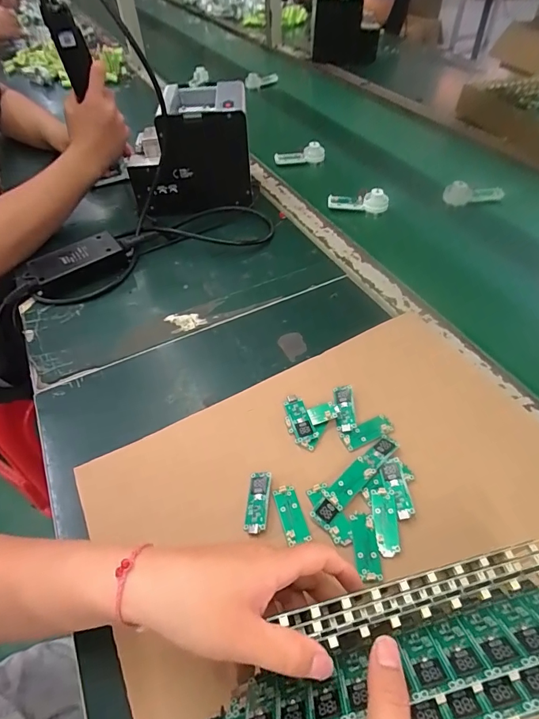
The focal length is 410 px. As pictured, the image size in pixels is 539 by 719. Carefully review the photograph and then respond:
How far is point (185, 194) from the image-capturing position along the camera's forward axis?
2.061 feet

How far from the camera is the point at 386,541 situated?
31.8 centimetres

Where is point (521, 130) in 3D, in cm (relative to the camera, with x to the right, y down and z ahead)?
(46.3, -42.1, 75.0)

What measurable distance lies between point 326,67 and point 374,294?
0.944 metres

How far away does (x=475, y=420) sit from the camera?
40.0 cm

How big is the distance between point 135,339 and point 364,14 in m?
1.158

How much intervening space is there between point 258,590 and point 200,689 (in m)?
0.106

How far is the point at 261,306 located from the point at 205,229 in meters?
0.193

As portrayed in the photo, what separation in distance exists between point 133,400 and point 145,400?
13mm

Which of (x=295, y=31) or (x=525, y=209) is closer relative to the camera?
(x=525, y=209)

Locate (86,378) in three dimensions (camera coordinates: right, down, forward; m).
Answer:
(-0.200, 0.021, 0.446)

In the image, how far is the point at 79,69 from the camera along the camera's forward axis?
0.592 meters

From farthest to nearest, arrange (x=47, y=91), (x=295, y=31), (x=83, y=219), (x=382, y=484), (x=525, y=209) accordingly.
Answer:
(x=295, y=31), (x=47, y=91), (x=525, y=209), (x=83, y=219), (x=382, y=484)

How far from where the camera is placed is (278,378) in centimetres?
42.8

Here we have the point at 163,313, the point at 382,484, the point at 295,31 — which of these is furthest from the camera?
the point at 295,31

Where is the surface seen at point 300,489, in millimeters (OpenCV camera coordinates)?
(26, 112, 351)

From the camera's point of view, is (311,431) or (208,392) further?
(208,392)

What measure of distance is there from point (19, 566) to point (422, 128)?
3.288 ft

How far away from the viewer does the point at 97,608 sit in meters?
0.224

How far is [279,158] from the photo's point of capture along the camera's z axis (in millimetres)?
754

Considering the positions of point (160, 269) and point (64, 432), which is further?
point (160, 269)

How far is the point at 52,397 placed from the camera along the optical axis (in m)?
0.428

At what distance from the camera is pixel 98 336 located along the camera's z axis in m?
0.484
